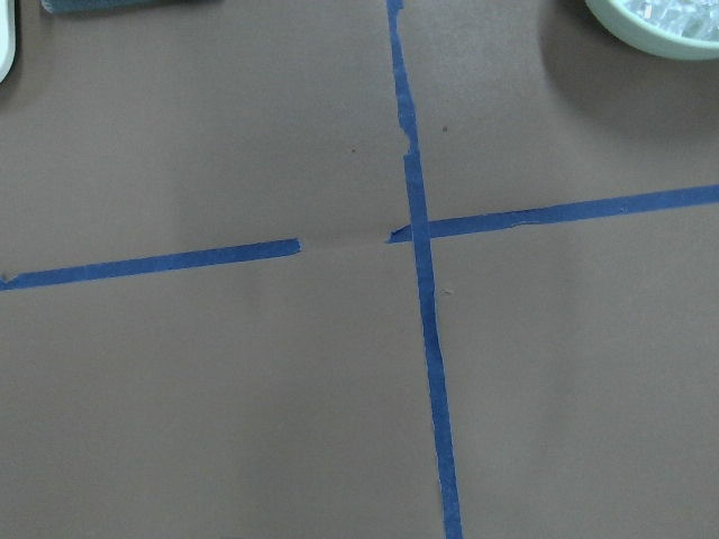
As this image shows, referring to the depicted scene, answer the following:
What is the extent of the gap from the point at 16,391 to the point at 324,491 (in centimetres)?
20.6

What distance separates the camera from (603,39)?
0.293 meters

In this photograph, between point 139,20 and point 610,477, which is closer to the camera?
point 610,477

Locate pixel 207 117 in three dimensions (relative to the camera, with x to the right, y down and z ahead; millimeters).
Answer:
(-94, -93, 319)

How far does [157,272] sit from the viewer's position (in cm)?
32.0

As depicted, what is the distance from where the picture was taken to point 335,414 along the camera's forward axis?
305 millimetres

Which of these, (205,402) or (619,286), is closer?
(619,286)

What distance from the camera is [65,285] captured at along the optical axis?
327 millimetres

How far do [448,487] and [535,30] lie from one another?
10.49 inches

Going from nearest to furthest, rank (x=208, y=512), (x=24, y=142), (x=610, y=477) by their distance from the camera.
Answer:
(x=610, y=477) → (x=208, y=512) → (x=24, y=142)

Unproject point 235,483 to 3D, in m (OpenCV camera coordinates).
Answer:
(-0.075, 0.129, 0.311)

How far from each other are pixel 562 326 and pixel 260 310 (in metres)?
0.175

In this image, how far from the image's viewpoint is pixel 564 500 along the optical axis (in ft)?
0.949

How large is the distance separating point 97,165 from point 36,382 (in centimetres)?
14.2

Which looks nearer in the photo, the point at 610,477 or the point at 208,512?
the point at 610,477

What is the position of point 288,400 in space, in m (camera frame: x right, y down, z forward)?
(-0.043, 0.079, 0.309)

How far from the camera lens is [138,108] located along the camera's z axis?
325 millimetres

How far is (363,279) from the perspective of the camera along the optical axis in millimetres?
305

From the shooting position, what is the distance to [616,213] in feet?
0.951

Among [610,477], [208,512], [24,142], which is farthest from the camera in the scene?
[24,142]

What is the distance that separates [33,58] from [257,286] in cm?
21.1

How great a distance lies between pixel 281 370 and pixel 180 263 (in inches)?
3.56

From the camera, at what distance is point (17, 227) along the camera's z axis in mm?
332
